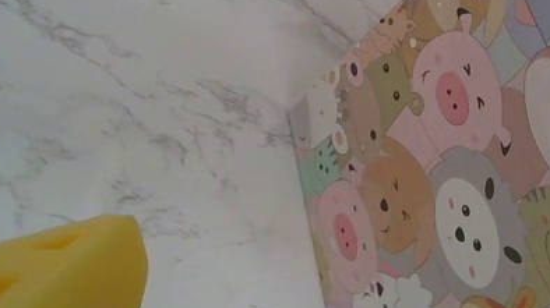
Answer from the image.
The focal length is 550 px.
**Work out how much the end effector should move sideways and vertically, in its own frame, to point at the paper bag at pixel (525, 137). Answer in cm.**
6.9 cm to the right, then 6.1 cm down

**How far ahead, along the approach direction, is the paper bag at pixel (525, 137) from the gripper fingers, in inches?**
4.8 in

